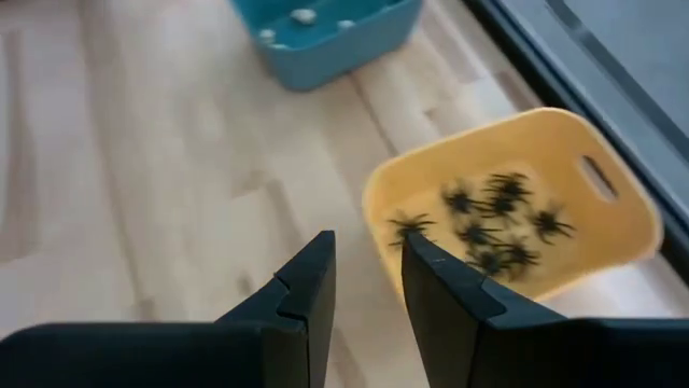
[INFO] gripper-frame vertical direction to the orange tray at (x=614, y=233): Down.
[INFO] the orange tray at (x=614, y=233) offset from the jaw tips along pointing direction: 0.094 metres.
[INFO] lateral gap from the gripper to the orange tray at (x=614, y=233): Right: 0.156 metres.
